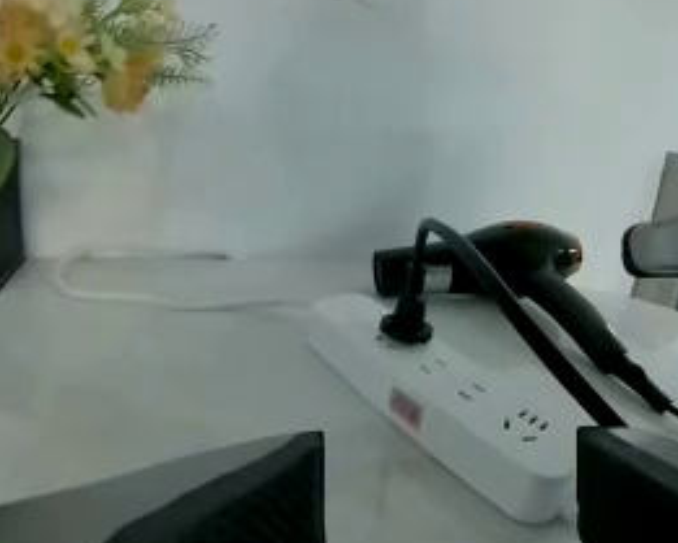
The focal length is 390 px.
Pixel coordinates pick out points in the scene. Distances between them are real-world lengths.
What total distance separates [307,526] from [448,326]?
0.289m

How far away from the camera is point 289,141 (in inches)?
18.02

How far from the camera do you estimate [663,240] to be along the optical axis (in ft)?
0.492

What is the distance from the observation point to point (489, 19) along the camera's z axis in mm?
489

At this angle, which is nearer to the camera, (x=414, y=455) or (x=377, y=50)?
(x=414, y=455)

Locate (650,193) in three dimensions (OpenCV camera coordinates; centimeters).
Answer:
(83.7, -21.1, 83.1)

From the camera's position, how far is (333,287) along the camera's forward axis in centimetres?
42.5

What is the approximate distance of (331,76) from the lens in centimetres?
44.6

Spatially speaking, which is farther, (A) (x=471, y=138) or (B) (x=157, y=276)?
(A) (x=471, y=138)

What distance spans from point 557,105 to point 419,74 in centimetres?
30.7

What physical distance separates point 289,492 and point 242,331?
0.249 meters

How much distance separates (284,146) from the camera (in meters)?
0.457

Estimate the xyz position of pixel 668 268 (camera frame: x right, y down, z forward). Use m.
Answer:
(0.160, 0.001, 0.149)

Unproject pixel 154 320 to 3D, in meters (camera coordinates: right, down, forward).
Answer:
(-0.148, 0.040, 0.318)

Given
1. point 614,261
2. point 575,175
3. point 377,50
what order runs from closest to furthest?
point 377,50 < point 575,175 < point 614,261

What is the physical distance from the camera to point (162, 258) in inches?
17.50

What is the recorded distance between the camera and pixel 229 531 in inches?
2.32

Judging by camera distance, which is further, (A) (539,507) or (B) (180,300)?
(B) (180,300)

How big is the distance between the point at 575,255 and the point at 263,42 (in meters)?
0.432

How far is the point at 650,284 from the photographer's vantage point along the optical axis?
0.893m

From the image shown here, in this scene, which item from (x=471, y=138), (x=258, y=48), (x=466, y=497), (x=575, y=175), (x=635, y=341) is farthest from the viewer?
(x=575, y=175)

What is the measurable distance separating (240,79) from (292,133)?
0.277 ft

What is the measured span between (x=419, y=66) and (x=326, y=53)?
133 mm
